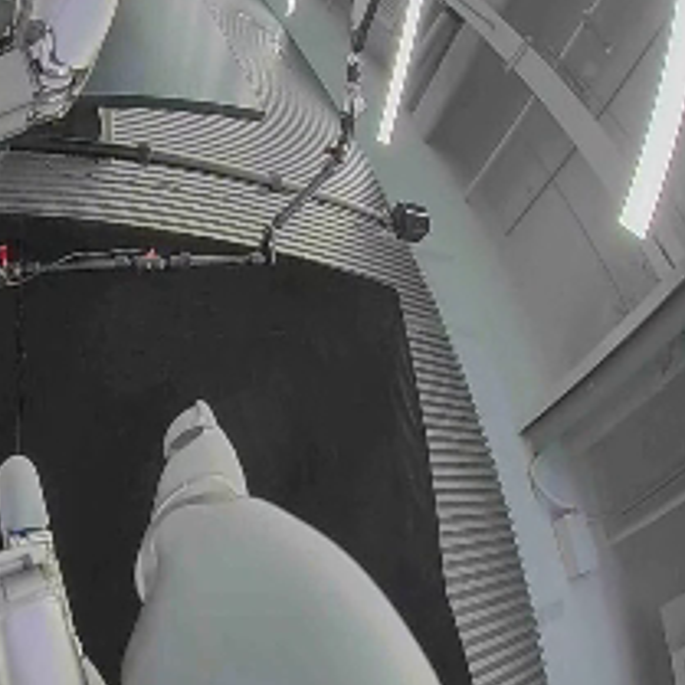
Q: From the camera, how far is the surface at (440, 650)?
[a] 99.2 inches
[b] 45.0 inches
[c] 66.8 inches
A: [b]
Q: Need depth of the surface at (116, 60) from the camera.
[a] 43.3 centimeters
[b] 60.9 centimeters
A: [b]
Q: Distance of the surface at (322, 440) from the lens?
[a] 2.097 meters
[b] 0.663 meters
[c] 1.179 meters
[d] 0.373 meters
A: [c]
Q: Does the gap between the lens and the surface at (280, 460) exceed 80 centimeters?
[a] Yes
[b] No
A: [a]
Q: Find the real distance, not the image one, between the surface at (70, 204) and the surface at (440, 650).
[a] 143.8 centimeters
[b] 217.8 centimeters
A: [a]
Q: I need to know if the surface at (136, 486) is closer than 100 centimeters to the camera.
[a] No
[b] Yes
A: [b]
